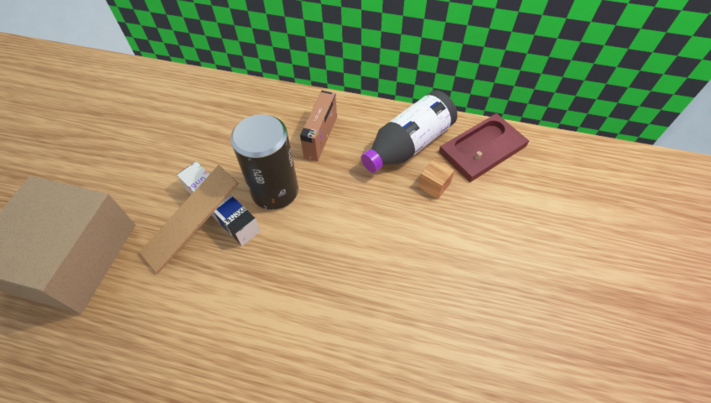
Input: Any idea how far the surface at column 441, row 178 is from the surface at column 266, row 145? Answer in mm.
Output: 234
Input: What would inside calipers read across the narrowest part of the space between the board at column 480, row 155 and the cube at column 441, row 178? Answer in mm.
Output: 24
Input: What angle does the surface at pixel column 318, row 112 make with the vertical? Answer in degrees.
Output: 90
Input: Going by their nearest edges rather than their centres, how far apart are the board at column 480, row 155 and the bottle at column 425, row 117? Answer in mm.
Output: 13
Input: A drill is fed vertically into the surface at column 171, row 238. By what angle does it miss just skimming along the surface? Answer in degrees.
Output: 70
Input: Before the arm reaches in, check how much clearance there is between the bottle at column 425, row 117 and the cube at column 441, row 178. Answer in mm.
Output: 27
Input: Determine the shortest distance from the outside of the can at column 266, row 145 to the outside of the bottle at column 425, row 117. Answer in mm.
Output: 92
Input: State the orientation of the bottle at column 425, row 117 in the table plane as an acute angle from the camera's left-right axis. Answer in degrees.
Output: 43
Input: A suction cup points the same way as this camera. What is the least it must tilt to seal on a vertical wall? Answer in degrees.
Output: 57
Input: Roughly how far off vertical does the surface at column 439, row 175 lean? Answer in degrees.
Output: 90
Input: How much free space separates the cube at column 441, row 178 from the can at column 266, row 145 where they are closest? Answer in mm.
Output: 167
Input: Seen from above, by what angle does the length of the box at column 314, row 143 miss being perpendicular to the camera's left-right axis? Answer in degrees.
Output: 17
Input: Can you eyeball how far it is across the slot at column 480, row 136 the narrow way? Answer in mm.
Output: 30
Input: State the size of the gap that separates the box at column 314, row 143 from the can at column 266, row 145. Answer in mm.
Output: 35
